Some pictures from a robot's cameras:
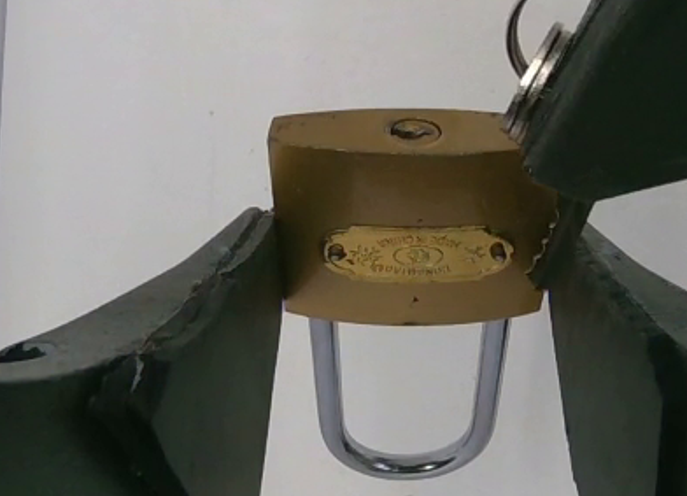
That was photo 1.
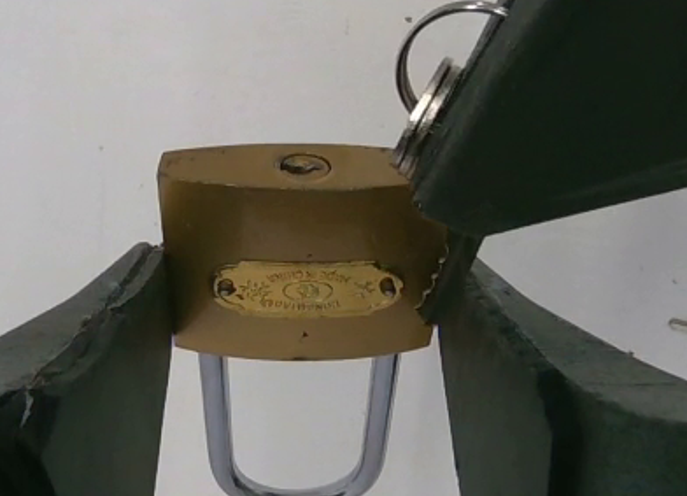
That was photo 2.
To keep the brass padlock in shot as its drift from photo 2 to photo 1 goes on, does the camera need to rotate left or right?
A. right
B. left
A. right
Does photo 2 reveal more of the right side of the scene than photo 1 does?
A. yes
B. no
A. yes
